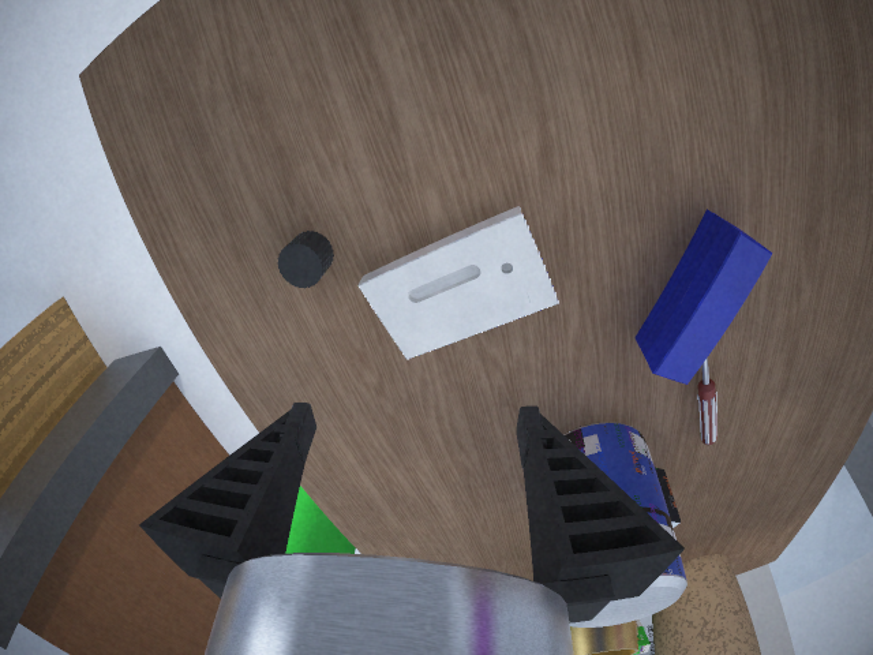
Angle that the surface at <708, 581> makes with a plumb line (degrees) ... 5°
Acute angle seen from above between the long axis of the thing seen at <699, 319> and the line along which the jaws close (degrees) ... 73°
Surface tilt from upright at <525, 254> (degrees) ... 90°
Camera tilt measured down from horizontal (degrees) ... 57°
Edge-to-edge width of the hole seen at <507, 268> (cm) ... 0.5 cm
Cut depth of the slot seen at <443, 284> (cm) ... 0.4 cm
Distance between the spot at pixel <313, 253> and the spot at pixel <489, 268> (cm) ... 7.8 cm
